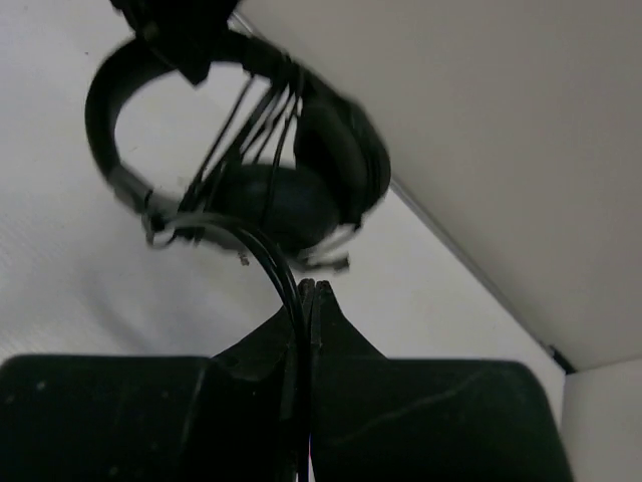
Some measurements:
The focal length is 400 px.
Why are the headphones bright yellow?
The headphones are actually black, not yellow.
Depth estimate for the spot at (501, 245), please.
0.685 meters
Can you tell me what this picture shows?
A dark robot gripper is in the foreground, with a pair of black headphones and some dark cables in front of it against a pale surface.
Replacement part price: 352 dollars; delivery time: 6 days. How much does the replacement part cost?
352 dollars
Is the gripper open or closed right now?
It looks closed
